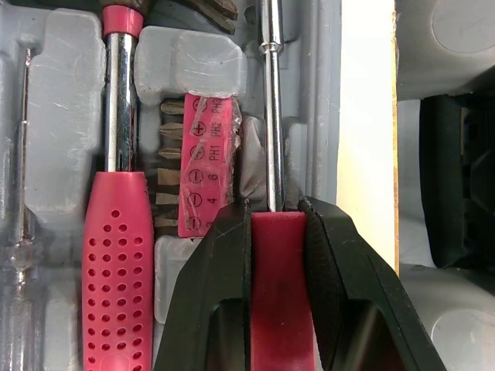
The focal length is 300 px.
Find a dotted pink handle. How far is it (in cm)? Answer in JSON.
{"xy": [117, 245], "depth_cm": 9.6}
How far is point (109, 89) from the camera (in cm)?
9.9
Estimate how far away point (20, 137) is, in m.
0.094
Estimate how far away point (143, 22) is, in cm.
10.2
